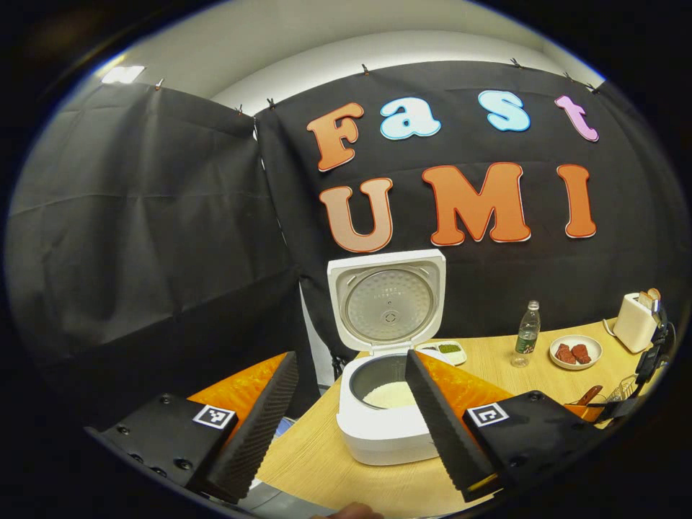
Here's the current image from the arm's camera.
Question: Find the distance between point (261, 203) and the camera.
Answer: Approximately 961 mm

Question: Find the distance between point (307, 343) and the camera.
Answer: Approximately 1126 mm

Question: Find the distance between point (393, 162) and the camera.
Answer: Approximately 760 mm

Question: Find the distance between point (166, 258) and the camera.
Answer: Approximately 496 mm

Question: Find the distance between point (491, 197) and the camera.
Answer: Approximately 615 mm

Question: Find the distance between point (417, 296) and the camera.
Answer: Approximately 459 mm

